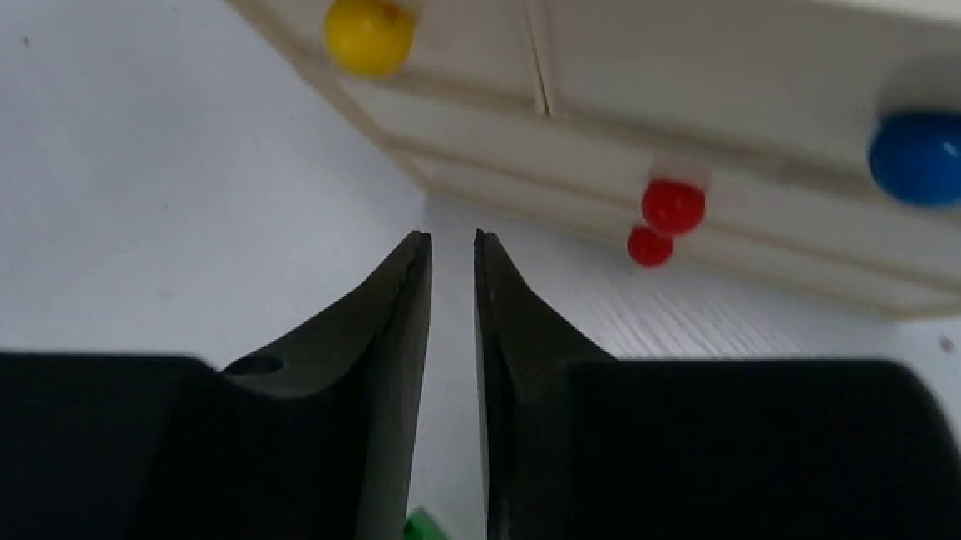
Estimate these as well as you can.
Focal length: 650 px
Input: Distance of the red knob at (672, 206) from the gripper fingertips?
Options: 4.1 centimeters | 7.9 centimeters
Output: 7.9 centimeters
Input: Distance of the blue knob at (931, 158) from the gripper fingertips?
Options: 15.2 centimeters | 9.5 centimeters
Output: 9.5 centimeters
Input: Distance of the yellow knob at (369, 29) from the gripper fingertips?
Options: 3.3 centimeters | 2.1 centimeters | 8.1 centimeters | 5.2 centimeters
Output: 5.2 centimeters
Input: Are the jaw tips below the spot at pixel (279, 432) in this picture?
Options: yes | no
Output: no
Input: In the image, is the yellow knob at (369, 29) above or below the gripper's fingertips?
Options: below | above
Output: above
